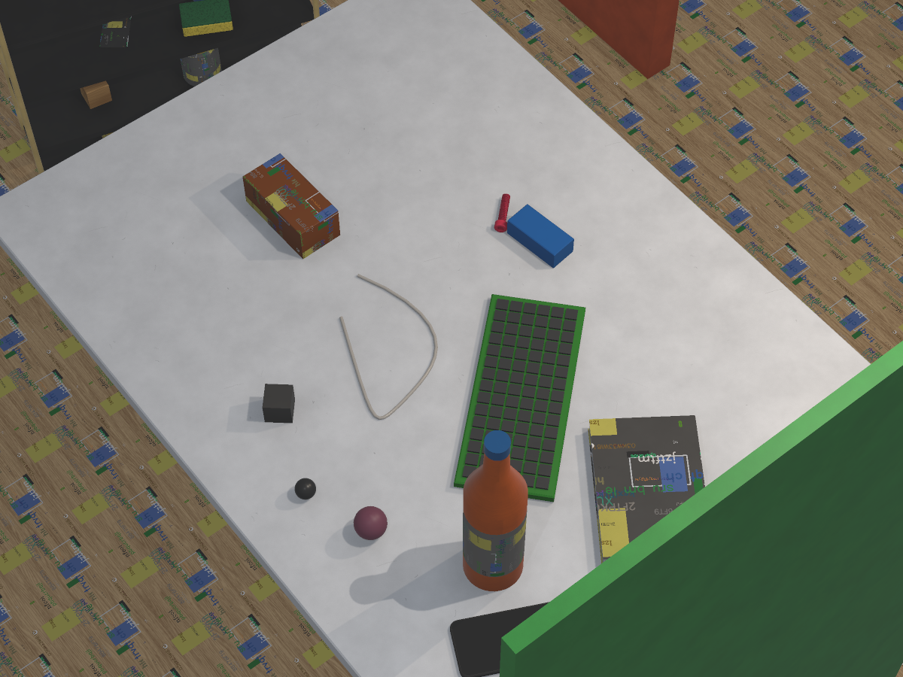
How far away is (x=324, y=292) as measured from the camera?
252.4cm

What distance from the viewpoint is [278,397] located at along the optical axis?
238.6 cm

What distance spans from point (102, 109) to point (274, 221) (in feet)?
3.918

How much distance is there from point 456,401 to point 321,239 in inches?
12.49

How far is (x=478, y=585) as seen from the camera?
7.442ft

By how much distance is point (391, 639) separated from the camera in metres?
2.235

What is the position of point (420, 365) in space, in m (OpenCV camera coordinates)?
(-0.042, 0.036, 2.457)

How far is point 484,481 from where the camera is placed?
2.093m

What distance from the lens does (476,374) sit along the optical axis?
243.3 cm

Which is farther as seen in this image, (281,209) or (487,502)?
(281,209)

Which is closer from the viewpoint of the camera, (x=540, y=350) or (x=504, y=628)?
(x=504, y=628)

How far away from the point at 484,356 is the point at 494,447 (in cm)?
42.1

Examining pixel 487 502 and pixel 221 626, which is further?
pixel 221 626

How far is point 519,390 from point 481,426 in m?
0.076

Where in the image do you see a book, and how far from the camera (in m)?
(641, 473), 2.336 m

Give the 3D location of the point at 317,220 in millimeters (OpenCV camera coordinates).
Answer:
(-184, -162, 2521)

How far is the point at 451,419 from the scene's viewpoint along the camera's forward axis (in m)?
2.410

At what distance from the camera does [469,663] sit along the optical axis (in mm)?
2209
